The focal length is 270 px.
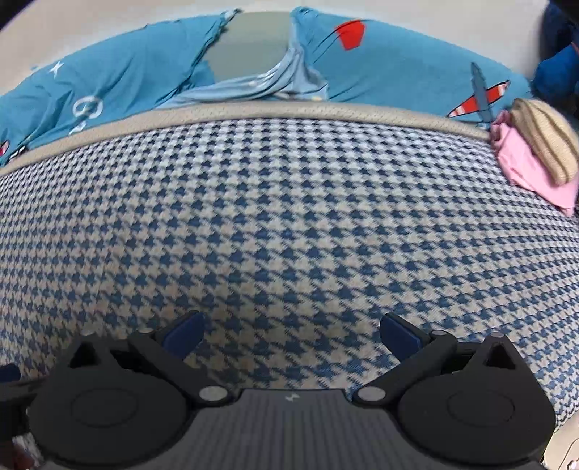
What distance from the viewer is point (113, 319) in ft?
0.690

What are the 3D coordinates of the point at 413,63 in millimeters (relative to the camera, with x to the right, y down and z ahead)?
(216, -331, 353)

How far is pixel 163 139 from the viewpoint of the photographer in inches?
13.70

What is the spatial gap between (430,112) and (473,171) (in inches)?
6.03

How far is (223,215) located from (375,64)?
0.358 meters

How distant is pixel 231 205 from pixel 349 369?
0.202 metres

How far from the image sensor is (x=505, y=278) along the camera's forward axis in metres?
0.245

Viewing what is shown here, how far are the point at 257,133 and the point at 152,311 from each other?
0.885ft

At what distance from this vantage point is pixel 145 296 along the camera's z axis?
9.01 inches

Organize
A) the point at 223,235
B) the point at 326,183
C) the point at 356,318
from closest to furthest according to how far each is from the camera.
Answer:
the point at 356,318
the point at 223,235
the point at 326,183

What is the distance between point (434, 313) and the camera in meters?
0.226

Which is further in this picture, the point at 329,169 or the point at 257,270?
the point at 329,169

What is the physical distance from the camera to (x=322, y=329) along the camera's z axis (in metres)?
0.219

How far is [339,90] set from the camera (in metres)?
0.387

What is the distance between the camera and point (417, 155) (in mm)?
350

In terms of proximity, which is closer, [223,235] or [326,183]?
[223,235]

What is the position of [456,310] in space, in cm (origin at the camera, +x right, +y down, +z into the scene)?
(16.4, 5.9, 22.6)

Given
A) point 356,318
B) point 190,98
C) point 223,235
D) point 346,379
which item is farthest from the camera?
point 190,98

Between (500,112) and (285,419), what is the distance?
67.1 cm

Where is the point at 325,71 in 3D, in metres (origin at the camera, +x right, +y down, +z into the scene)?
(0.056, -0.292, 0.365)

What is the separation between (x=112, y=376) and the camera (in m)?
0.054

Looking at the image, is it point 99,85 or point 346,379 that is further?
point 99,85

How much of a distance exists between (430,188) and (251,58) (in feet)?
1.087
